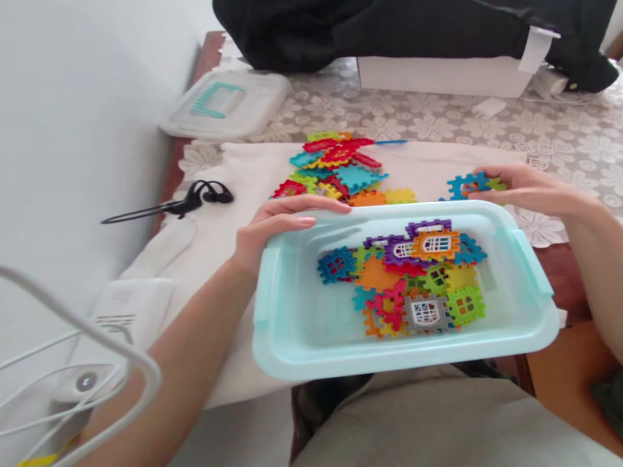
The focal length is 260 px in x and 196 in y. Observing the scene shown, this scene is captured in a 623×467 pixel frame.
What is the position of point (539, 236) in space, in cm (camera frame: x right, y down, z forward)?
(32.7, 1.0, 30.3)

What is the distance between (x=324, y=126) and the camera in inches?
19.33

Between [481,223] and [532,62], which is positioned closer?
[481,223]

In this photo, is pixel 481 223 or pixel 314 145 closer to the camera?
pixel 481 223

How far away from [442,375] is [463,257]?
34.4 cm

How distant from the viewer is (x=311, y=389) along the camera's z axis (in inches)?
19.82

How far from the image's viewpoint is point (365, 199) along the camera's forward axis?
366 millimetres

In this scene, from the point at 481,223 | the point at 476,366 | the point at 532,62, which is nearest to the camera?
the point at 481,223

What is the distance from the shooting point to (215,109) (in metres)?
0.55

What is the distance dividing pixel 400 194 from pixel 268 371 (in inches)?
12.36

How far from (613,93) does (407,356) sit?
821mm

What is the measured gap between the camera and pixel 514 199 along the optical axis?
0.779 ft

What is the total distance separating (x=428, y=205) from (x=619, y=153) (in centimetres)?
46.8

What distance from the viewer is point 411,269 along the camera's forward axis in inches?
11.11

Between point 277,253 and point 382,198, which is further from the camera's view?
point 382,198

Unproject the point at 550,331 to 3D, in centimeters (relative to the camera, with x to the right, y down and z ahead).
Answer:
(17.8, 10.3, 16.0)

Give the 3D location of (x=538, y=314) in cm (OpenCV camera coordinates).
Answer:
(18.1, 9.1, 17.3)

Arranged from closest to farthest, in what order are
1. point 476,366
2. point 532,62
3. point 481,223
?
point 481,223
point 532,62
point 476,366

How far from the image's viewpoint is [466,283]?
0.29 meters

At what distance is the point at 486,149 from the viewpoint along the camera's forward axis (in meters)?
0.37

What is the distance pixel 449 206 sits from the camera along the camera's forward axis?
242mm

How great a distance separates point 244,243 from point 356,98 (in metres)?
0.48

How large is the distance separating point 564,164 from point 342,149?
0.39 meters
